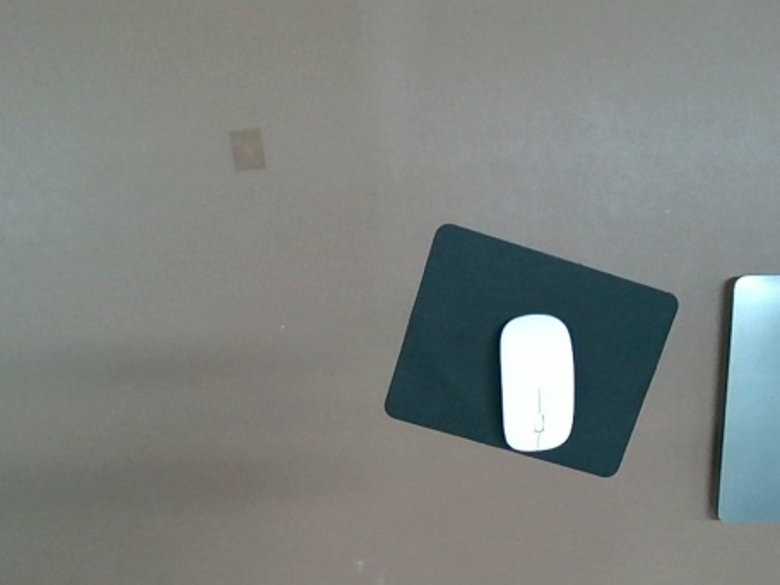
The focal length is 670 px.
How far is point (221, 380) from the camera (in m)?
0.538
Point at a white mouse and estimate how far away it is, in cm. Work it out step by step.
Pixel: (536, 341)
Opposite edges: (537, 315), (537, 450)
Apparent size = 450 - 315 = 135 px
Actual size ≈ 11.0 cm
Depth = focal length · actual size / apparent size = 670 · 11.0 / 135 = 54.6 cm
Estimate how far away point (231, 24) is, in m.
0.486
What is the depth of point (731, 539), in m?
0.581
